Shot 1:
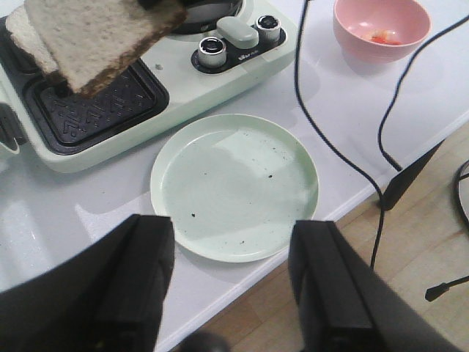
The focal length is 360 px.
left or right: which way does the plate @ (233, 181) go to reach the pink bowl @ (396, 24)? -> right
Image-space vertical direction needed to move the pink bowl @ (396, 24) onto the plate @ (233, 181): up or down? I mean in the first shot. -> down
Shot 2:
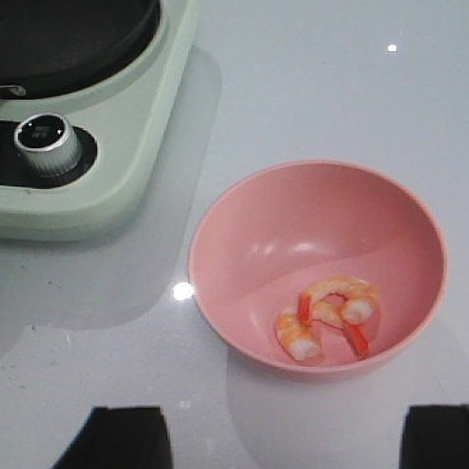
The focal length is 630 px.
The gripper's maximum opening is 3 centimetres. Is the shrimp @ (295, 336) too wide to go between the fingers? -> no
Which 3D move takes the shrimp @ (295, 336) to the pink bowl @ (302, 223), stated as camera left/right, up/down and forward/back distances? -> 0.5 centimetres right, 6.6 centimetres up, 2.3 centimetres forward
